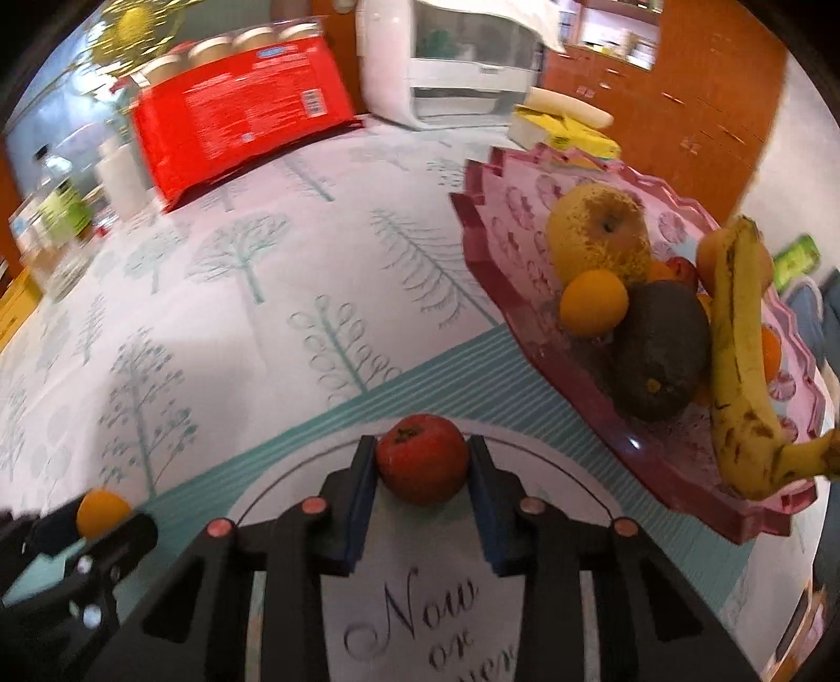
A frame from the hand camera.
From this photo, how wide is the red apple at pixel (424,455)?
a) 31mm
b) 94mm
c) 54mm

a) 31mm

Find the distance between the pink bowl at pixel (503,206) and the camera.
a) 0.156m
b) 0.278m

a) 0.156m

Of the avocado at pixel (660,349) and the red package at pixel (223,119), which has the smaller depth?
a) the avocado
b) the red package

a) the avocado

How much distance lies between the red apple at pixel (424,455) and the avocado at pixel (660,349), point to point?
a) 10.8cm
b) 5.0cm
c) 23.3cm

a) 10.8cm

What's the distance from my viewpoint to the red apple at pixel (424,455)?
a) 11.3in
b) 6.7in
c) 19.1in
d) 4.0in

d) 4.0in

